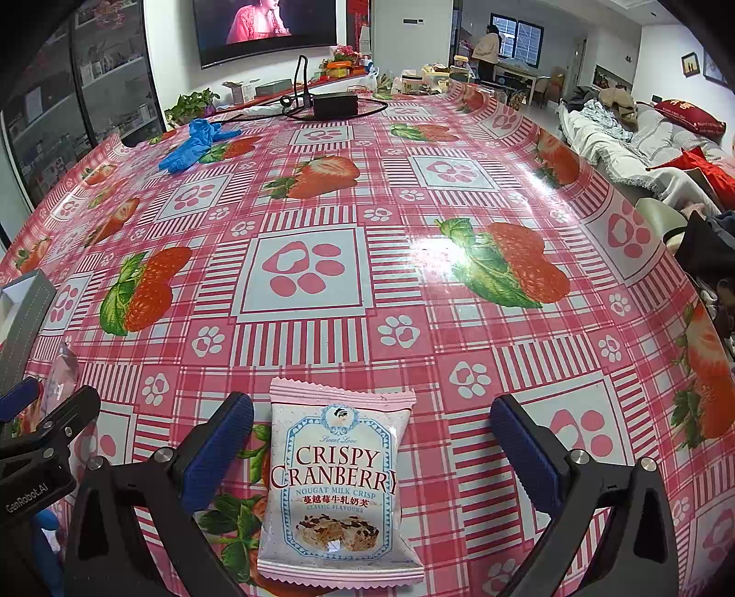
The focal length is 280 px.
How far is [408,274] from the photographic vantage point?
0.151 metres

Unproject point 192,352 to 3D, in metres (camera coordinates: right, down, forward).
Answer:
(-0.089, 0.019, 0.121)

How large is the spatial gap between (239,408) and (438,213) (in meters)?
0.170

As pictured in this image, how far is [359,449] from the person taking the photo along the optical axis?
8.5 centimetres

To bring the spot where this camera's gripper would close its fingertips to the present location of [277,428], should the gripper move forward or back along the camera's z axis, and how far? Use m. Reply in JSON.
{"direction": "back", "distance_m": 0.040}

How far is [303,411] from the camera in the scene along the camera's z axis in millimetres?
94

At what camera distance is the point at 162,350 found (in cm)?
12.1

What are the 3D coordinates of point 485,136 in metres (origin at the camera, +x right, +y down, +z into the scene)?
(0.145, -0.223, 0.284)

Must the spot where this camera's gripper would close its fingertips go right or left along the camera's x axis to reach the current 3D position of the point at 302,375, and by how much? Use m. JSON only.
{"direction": "left", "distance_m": 0.031}

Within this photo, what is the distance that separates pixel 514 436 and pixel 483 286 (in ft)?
0.285

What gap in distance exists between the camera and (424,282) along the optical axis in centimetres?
14.8

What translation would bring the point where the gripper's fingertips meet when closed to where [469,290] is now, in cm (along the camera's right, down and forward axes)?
(5.2, -4.9, 1.5)

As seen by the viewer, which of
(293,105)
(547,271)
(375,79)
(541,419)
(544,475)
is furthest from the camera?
(375,79)

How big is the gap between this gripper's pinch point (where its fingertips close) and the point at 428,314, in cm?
4.6

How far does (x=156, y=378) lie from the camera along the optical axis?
0.112 meters

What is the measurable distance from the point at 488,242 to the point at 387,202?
0.077 metres

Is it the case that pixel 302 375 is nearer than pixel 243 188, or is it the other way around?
pixel 302 375

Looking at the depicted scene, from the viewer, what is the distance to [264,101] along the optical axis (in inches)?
64.02

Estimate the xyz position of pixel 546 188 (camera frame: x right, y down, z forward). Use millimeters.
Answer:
(164, -117, 207)

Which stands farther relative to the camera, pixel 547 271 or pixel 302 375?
pixel 547 271

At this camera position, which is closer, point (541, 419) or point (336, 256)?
point (541, 419)

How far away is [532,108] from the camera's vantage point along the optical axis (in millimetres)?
2968

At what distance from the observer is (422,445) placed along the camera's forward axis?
101 millimetres

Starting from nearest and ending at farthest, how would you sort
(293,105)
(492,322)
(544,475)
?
(544,475)
(492,322)
(293,105)

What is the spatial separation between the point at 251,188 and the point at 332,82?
2.903m

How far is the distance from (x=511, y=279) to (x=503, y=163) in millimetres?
174

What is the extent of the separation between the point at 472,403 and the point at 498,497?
0.042 metres
